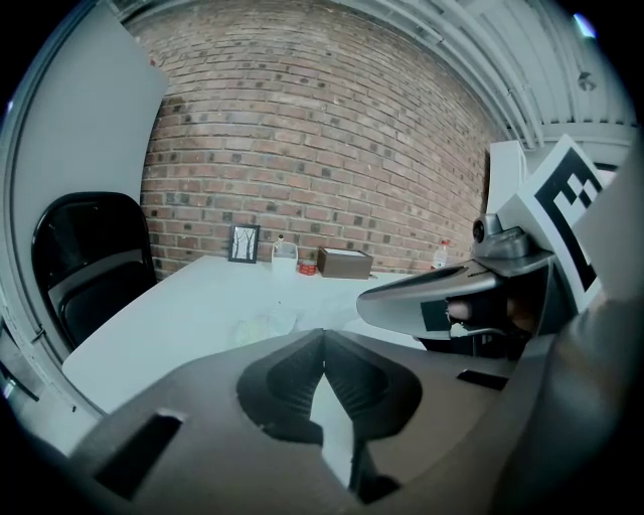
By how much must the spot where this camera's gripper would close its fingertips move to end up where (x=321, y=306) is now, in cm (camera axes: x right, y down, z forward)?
(-1.0, 7.4, 26.0)

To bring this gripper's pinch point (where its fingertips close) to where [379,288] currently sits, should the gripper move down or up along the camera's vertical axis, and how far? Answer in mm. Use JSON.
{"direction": "up", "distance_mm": 27}

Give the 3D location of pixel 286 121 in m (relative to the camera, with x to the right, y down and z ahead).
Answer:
(-0.142, -0.533, 0.475)

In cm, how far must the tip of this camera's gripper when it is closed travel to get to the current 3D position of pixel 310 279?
42.0

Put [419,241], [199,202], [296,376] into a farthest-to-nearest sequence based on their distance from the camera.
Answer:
[419,241] > [199,202] > [296,376]

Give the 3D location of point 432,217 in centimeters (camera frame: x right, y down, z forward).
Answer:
(63.9, -22.1, 75.7)

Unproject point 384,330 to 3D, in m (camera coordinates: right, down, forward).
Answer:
(0.140, 0.168, 0.306)

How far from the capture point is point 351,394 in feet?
0.226

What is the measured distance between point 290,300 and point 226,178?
514 mm

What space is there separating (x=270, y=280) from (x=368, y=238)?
47.9cm

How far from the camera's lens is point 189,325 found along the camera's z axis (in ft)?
0.688

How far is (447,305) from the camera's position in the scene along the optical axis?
6.4 centimetres

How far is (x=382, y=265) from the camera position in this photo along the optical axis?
759mm

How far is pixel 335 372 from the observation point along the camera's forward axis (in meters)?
0.083

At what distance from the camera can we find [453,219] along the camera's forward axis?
80.7cm

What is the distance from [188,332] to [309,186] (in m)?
0.588

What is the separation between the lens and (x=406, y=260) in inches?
31.06

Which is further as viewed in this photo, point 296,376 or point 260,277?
point 260,277

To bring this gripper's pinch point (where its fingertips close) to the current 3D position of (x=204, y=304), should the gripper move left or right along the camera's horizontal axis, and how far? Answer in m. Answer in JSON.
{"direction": "left", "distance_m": 0.265}

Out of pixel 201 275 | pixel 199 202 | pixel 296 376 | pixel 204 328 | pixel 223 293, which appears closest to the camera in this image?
pixel 296 376

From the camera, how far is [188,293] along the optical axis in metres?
0.293

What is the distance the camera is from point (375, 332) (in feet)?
0.977

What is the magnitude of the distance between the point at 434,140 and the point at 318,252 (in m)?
0.930

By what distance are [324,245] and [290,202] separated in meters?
0.232

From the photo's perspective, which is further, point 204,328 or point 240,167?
point 240,167

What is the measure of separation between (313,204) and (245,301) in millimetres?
442

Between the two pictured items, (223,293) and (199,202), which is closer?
(223,293)
